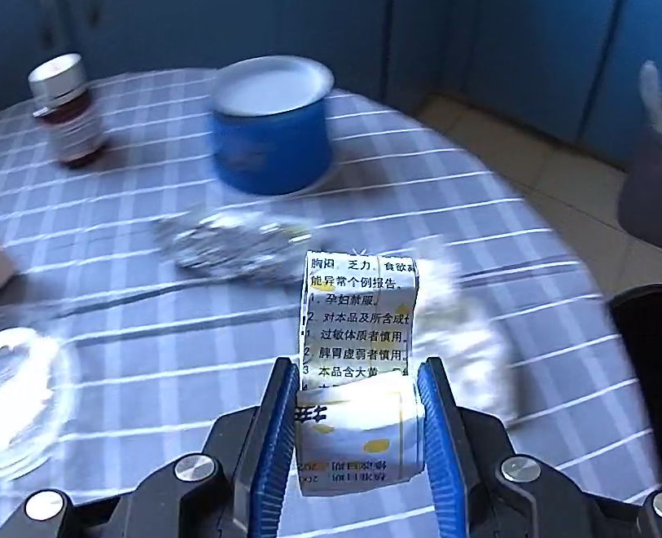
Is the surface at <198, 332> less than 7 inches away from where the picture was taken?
Nope.
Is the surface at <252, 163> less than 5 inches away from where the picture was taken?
Nope.
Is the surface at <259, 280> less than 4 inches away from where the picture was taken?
Nope.
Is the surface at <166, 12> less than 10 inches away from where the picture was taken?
Nope.
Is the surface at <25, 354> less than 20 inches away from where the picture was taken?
Yep.
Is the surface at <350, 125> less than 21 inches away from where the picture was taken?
Yep.
